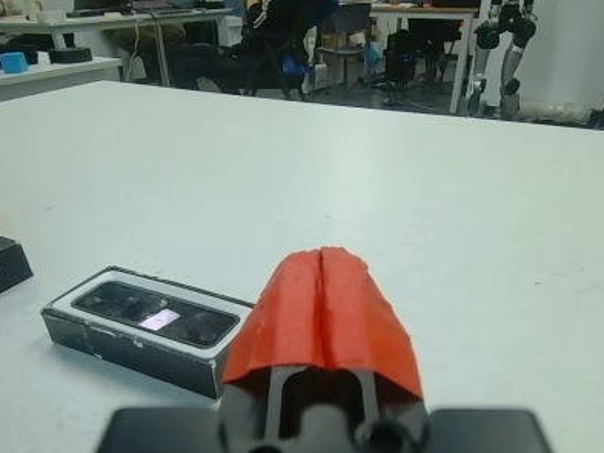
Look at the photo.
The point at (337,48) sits 3.43 m from the camera.
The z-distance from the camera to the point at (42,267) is 0.31 m.
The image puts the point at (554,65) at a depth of 2.93 m.
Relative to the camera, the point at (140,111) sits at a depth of 0.69 m.
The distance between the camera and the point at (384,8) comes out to 3.07 m.
